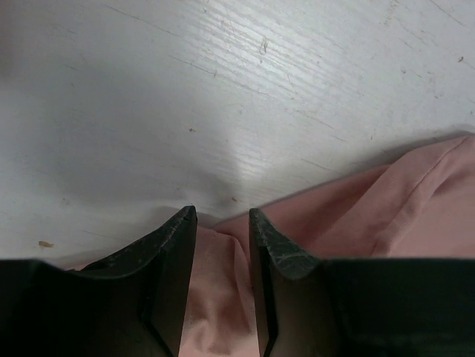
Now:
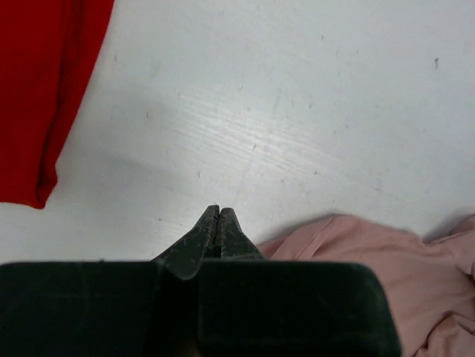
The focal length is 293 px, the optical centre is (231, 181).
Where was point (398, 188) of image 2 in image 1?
out of view
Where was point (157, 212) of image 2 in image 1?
[189, 115]
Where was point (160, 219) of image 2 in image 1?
[193, 128]
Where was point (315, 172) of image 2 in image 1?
[460, 59]
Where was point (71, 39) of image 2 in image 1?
out of view
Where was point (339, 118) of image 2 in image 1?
out of view
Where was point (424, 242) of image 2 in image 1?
out of view
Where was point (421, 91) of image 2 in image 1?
out of view
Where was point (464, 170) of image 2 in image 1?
out of view
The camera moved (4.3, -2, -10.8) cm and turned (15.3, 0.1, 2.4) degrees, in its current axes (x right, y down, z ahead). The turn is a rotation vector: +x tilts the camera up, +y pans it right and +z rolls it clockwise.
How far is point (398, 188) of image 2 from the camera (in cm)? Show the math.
Same point in image 1: out of view, so can't triangulate
Estimated depth ~ 30.4 cm
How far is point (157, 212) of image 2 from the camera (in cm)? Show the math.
Same point in image 1: (189, 115)
Lens distortion: small
Without the rotation = (189, 115) rotated by (-15.3, -0.1, -2.4) degrees = (188, 196)
Shift in x = 188 - 157 = 31 px
Pixels from centre = 188 - 231 = -43 px
Depth = (focal length * move right - pixels from centre * move ahead) / shift = (293 * 4.3 - (-43) * (-10.8)) / 31 = (1259.9 - 464.4) / 31 = 795.5 / 31 = 25.7 cm
